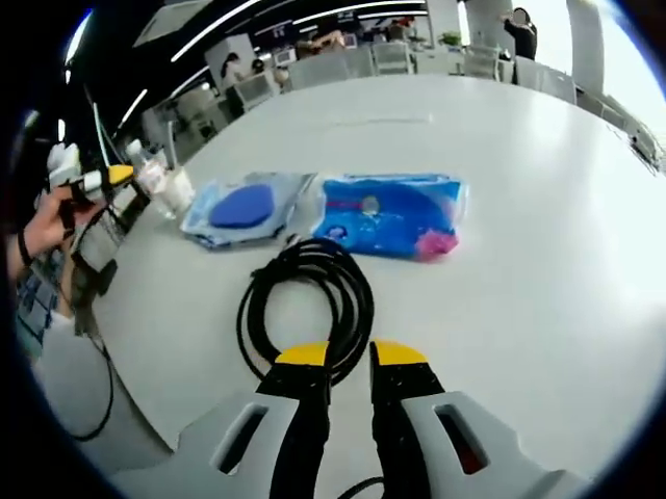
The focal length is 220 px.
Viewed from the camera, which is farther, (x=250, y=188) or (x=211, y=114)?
(x=211, y=114)

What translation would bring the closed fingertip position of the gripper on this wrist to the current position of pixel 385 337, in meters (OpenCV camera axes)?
(0.018, 0.009, 0.013)

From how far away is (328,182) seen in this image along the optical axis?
0.666 feet

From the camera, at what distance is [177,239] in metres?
0.28

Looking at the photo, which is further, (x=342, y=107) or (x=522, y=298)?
(x=342, y=107)

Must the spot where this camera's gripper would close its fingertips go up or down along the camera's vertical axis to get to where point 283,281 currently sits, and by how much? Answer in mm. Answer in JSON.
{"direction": "up", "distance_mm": 23}

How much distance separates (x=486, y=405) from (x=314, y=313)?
0.477 feet

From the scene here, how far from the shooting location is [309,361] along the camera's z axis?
83mm

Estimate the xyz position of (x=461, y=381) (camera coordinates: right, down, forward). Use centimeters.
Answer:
(7.7, 8.9, 10.7)

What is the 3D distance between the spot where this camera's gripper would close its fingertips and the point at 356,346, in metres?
0.02

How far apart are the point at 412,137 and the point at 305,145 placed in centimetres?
18.5

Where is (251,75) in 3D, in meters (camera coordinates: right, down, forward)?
(-1.192, -2.197, 2.049)

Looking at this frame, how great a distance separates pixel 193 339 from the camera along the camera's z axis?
167 millimetres

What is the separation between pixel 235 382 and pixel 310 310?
0.09 metres

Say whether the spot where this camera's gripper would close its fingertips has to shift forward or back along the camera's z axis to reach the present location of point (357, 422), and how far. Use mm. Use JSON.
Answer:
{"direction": "back", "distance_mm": 21}

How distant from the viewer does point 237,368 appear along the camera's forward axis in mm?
144

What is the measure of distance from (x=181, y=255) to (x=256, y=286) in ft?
0.59

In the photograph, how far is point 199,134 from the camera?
10.796 feet

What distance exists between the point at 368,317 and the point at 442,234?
89 mm

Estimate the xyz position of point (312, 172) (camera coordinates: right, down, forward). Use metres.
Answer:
(-0.042, -0.100, 0.292)

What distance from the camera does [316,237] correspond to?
7.96 inches

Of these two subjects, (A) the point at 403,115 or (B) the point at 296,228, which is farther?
(A) the point at 403,115

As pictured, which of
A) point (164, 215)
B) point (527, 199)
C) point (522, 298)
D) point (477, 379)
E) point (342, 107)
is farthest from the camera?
point (342, 107)

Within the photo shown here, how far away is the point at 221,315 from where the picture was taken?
0.18 m

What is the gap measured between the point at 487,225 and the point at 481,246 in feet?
0.10

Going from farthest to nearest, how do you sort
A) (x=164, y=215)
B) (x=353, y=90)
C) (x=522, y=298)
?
(x=353, y=90) → (x=164, y=215) → (x=522, y=298)

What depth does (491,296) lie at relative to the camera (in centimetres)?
13.6
